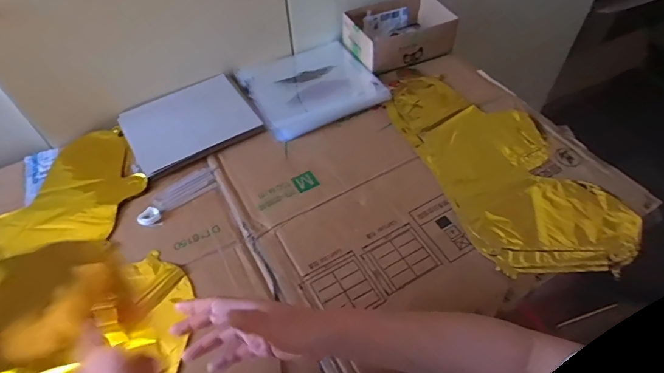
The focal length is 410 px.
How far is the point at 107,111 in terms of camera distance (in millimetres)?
681

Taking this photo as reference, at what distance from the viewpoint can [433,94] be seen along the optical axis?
73.7 cm

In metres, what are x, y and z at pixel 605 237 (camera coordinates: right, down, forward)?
(0.381, 0.071, 0.567)

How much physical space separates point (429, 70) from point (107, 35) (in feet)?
1.831

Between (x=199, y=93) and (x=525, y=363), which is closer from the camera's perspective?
(x=525, y=363)

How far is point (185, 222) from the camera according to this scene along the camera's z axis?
579 mm

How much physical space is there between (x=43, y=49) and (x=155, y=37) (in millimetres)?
162

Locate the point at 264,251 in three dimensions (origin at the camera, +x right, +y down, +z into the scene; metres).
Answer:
(-0.090, 0.088, 0.545)

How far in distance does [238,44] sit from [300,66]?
4.91 inches

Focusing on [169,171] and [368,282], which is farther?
[169,171]

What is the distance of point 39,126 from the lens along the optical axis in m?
0.649

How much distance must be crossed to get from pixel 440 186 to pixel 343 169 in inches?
5.89

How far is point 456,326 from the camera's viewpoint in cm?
40.5

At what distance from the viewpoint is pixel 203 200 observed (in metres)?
0.603

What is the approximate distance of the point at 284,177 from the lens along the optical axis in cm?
62.4

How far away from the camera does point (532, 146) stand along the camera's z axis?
0.667 m

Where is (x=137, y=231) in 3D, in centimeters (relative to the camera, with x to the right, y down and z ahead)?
(-27.0, 6.2, 56.3)

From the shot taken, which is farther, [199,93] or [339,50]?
[339,50]

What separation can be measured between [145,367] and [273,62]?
654mm

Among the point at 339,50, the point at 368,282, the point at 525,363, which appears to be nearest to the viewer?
the point at 525,363

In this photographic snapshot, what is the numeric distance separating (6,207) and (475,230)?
0.689 m

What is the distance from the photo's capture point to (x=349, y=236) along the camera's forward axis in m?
0.555

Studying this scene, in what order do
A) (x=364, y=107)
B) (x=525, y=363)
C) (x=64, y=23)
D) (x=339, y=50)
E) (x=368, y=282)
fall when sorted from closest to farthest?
(x=525, y=363), (x=368, y=282), (x=64, y=23), (x=364, y=107), (x=339, y=50)
